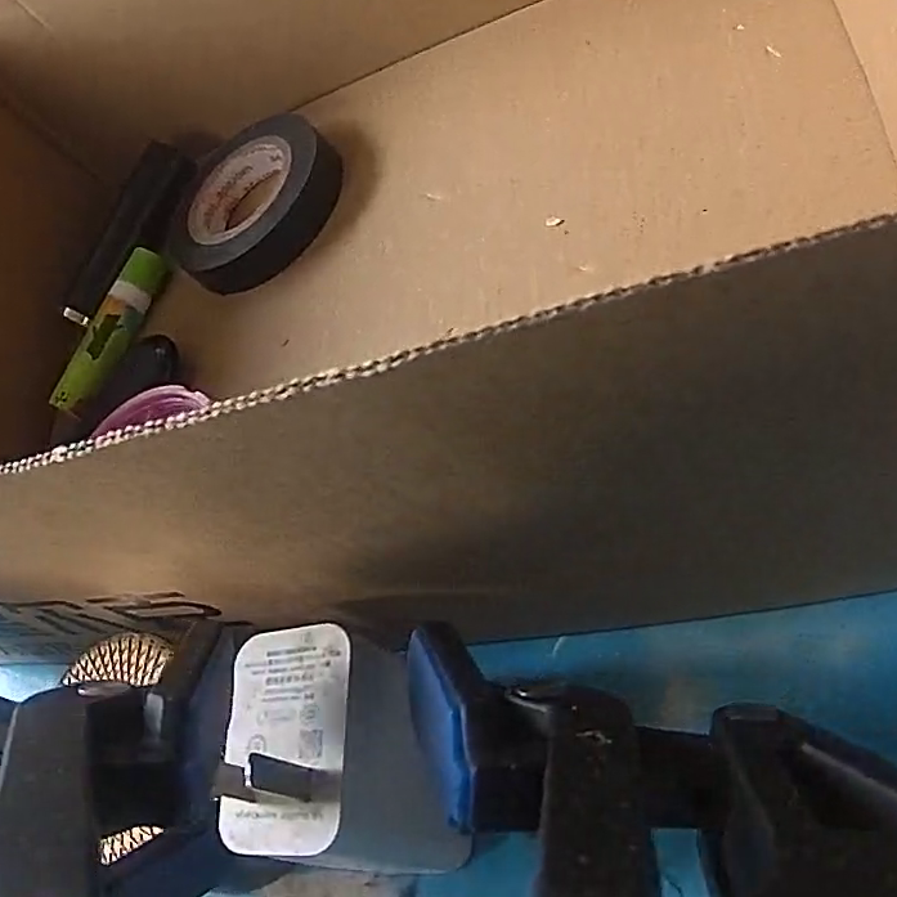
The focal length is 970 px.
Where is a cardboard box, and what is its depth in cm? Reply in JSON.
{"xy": [561, 536], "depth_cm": 14.3}
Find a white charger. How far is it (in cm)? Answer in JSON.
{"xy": [304, 748], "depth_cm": 13.6}
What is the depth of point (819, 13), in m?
0.222
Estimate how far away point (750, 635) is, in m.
0.173
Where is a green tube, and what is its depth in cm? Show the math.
Location: (111, 323)
Edges: (63, 413), (158, 251)
Apparent span = sqrt((158 - 63)^2 + (413 - 251)^2) = 188 px
True span ≈ 6.9 cm
Depth = focal length * true span / apparent span = 970 * 6.9 / 188 = 35.6 cm
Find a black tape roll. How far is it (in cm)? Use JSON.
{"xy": [259, 201], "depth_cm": 32.8}
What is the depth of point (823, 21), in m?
0.221
